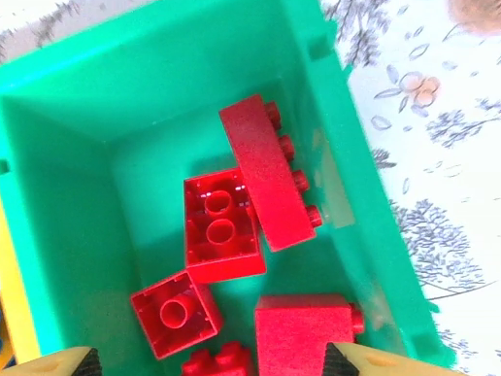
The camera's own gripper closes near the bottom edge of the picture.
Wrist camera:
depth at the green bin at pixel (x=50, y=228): 14 cm
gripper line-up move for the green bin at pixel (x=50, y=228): left: 6 cm; up: 1 cm
